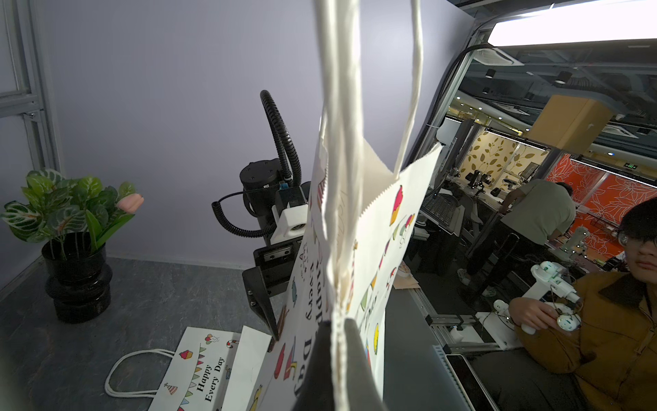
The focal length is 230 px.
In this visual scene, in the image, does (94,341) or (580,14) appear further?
(94,341)

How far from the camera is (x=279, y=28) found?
57.8 centimetres

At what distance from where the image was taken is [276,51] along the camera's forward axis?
59.7cm

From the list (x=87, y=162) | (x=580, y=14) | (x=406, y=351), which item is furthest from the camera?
(x=406, y=351)

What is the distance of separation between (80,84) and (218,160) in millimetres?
323

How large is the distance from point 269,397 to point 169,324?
2.077ft

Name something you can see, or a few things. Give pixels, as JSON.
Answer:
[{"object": "handles", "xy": [339, 106]}]

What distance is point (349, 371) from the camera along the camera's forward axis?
0.068 meters

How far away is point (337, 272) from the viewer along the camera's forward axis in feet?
0.320

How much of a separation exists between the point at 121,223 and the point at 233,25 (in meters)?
0.499

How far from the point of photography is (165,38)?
21.07 inches

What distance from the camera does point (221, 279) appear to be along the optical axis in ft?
2.473

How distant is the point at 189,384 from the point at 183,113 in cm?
60.5

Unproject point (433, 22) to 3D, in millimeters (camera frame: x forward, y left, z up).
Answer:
(648, -288, 476)

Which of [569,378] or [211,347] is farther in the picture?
[569,378]

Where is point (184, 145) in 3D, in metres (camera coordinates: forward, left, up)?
(0.635, 0.405, 0.147)

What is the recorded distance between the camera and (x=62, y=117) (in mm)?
554

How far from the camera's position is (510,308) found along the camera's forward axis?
2.889ft
